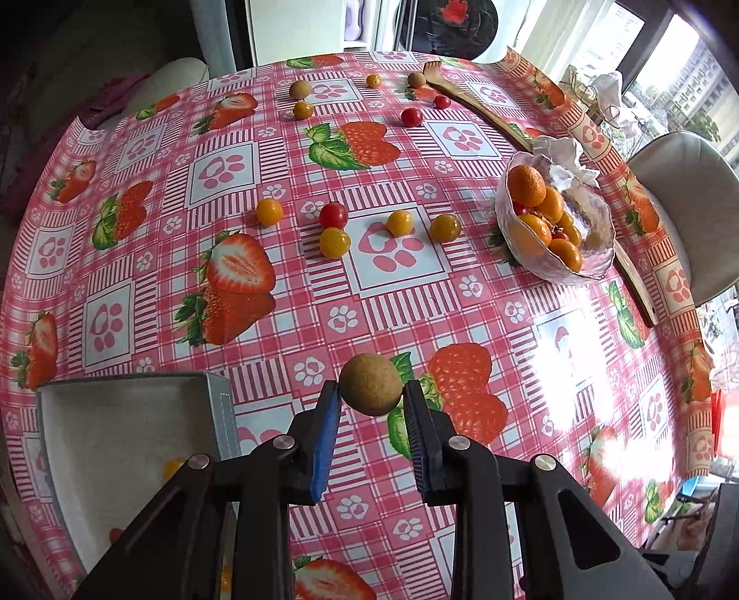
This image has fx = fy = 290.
the round brown fruit seen at (370, 384) width estimate ... 1.0 inches
width across the yellow tomato seen at (335, 242) ... 0.8 inches
distance camera to the yellow tomato seen at (335, 242) ... 7.4 inches
the round brown fruit seen at (370, 384) distance from lens ... 4.3 inches
measured depth of the red tomato seen at (335, 215) ... 7.7 inches
